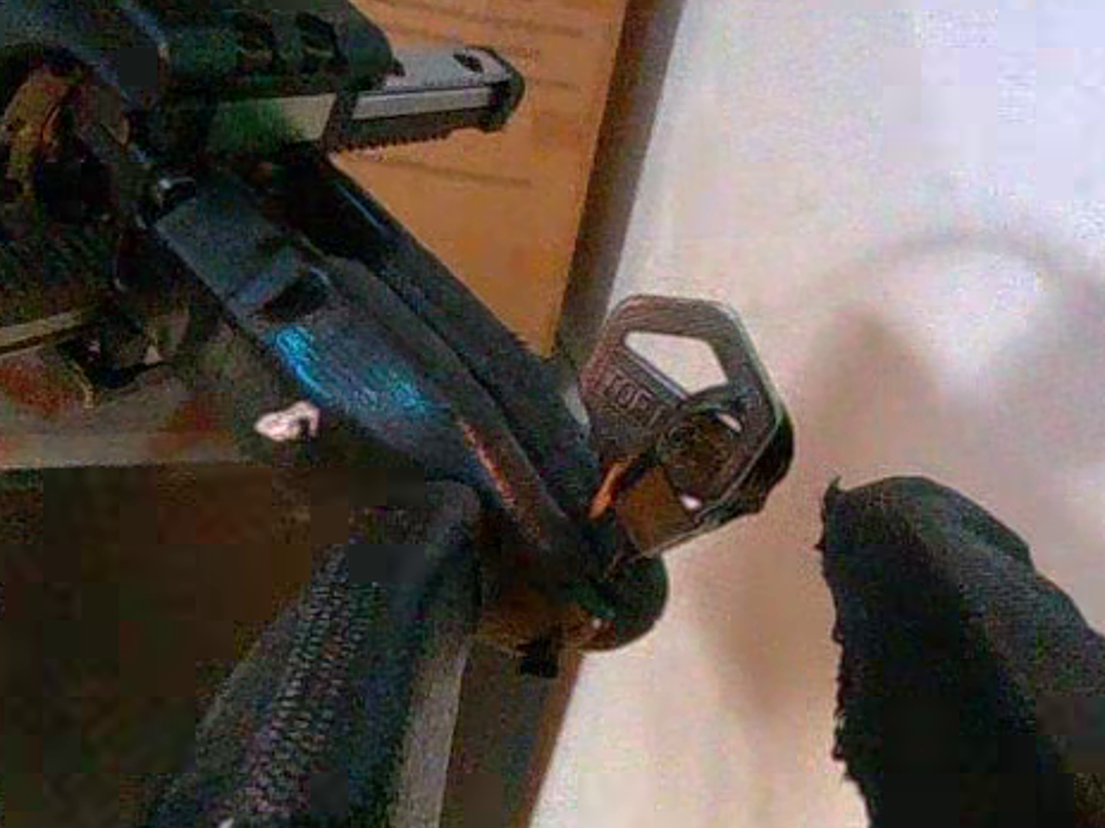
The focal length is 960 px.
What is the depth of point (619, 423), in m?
0.10
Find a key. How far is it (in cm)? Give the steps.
Pixel: (698, 459)
Opposite edges: (679, 299), (695, 534)
Size in the image = sqrt((695 - 679)^2 + (534 - 299)^2) = 236 px
Real size ≈ 2.4 cm
Distance from the camera = focal length * real size / size in the image = 960 * 2.4 / 236 = 9.8 cm
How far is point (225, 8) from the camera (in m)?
0.11
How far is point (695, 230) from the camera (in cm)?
54.4
